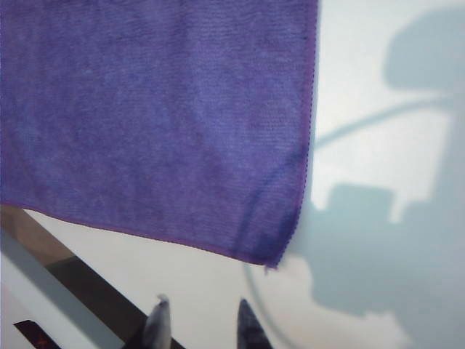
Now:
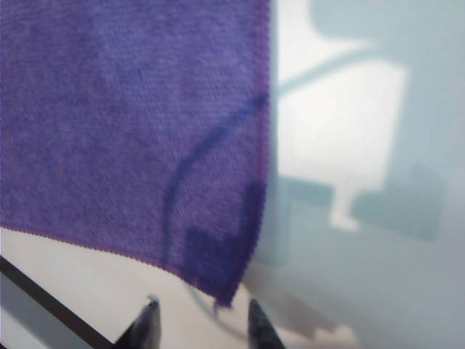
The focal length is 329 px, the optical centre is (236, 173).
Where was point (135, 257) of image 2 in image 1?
[196, 246]
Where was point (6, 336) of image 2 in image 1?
[53, 333]
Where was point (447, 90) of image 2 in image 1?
[422, 126]
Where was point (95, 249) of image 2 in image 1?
[163, 241]
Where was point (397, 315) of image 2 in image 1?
[396, 283]
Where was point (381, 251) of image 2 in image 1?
[384, 234]
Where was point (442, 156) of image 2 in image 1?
[421, 167]
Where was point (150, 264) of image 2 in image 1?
[208, 250]
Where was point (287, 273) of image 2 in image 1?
[316, 254]
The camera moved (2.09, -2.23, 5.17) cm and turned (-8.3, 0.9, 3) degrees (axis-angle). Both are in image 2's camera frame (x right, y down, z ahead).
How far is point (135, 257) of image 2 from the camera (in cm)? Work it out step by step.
Match in image 1: (196, 246)
Lens distortion: small
Corrected for the turn = (196, 246) rotated by (8.3, -0.9, -3) degrees = (194, 199)
Disparity in x = 194 - 135 = 59 px
Pixels from centre = 194 - 236 = -42 px
Depth = (focal length × move right - pixels from centre × move ahead) / disparity = (329 × 2.09 - (-42) × 5.17) / 59 = (687.61 - (-217.14)) / 59 = 904.75 / 59 = 15.3 cm
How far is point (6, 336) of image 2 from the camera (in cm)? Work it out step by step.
Match in image 1: (53, 333)
Lens distortion: small
Corrected for the turn = (53, 333) rotated by (8.3, -0.9, -3) degrees = (64, 287)
Disparity in x = 64 - 6 = 58 px
Pixels from centre = 64 - 236 = -172 px
Depth = (focal length × move right - pixels from centre × move ahead) / disparity = (329 × 2.09 - (-172) × 5.17) / 58 = (687.61 - (-889.24)) / 58 = 1576.85 / 58 = 27.2 cm
